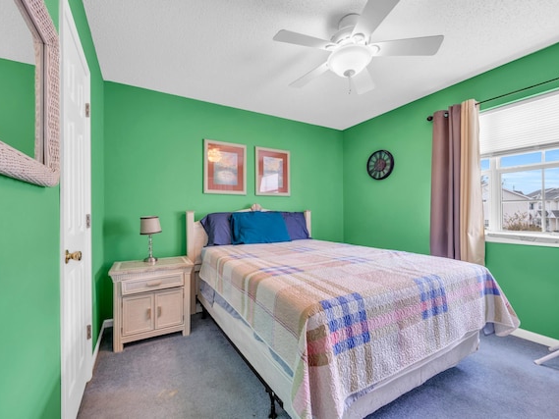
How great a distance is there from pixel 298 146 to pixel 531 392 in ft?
11.2

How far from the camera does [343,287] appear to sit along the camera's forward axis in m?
1.34

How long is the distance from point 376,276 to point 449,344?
640mm

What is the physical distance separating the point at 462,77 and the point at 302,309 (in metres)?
3.06

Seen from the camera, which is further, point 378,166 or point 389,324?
point 378,166

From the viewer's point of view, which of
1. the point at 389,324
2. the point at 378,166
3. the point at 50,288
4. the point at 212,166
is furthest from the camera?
the point at 378,166

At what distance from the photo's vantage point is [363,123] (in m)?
3.98

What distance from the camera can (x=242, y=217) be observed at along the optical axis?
10.0 feet

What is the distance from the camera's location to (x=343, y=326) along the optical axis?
45.0 inches

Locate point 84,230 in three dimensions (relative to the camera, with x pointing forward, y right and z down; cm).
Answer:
(167, -137, 14)

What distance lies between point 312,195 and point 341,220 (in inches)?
29.6

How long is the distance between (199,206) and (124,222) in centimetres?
84

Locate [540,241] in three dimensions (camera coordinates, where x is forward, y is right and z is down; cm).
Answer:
(230, 238, 29)

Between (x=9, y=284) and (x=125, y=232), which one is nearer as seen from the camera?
(x=9, y=284)

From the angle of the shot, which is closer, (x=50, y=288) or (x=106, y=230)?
(x=50, y=288)

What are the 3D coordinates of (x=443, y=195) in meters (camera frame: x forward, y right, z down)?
(2.86, 1.88, -0.16)

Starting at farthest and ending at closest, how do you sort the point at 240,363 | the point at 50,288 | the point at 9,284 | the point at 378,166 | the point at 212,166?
the point at 378,166
the point at 212,166
the point at 240,363
the point at 50,288
the point at 9,284

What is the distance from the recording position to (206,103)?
313 centimetres

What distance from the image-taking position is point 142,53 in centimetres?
217

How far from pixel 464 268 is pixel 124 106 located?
3536 mm

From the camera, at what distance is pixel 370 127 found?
3.84 m

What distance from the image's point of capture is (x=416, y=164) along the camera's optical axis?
3.24m

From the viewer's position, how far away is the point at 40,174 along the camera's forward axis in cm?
78
